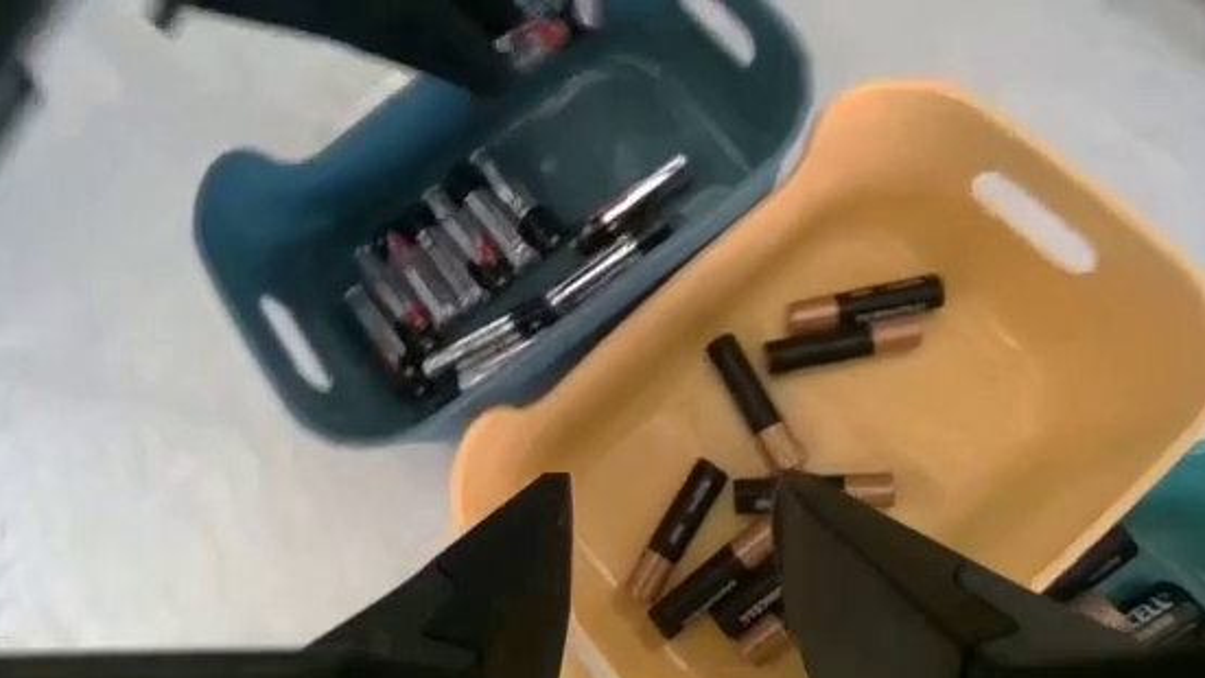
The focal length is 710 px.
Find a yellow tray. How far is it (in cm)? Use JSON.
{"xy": [1031, 418], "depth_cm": 19.2}
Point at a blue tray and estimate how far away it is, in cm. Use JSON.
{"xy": [661, 88], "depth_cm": 23.4}
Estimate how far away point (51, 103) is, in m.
0.294
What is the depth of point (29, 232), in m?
0.281
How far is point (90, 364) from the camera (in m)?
0.262
